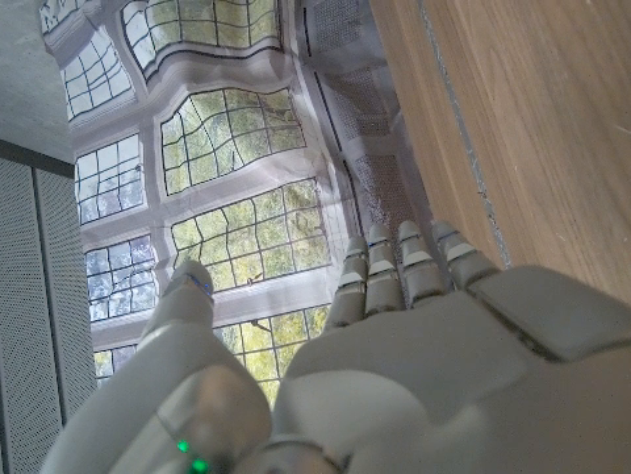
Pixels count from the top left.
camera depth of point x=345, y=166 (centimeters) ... 58.9
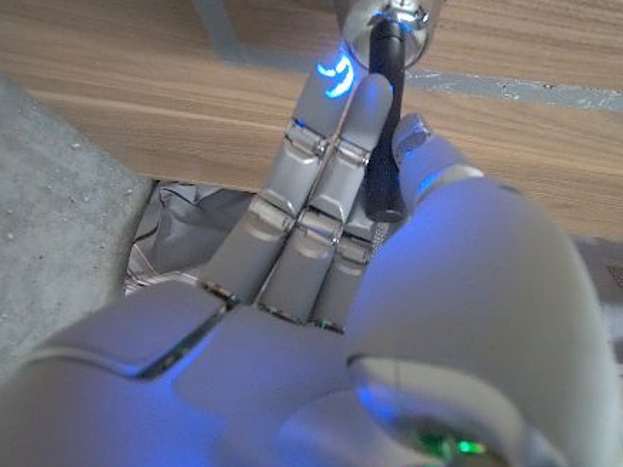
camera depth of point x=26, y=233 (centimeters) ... 37.7
